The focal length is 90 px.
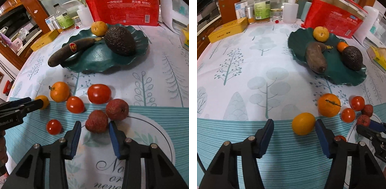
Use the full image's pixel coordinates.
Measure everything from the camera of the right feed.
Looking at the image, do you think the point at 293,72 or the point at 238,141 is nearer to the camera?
the point at 238,141

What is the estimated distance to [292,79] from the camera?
17.1 centimetres

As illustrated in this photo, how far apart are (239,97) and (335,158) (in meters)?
0.165

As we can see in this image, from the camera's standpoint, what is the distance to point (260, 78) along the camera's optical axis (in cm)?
16.5

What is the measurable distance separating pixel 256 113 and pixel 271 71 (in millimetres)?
89

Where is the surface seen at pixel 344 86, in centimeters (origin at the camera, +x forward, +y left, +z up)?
(18.0, -12.3, 2.1)

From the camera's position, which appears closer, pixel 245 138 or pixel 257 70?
pixel 245 138

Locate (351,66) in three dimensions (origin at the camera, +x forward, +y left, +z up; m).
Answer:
(0.182, -0.153, 0.075)

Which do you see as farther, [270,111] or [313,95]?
[313,95]

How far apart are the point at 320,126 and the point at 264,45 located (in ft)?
0.779

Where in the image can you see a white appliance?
(378, 30)

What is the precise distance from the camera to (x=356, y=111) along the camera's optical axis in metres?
0.156

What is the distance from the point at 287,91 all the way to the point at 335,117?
0.101 m

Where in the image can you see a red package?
[334, 17]

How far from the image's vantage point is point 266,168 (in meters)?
0.099

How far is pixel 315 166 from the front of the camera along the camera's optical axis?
0.349ft

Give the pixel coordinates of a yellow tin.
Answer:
[228, 31]

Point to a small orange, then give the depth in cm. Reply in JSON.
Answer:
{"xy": [303, 123], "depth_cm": 11.0}

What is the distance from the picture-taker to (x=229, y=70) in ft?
0.552

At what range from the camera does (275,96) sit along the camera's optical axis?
15.3cm

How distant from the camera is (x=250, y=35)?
23.9 cm
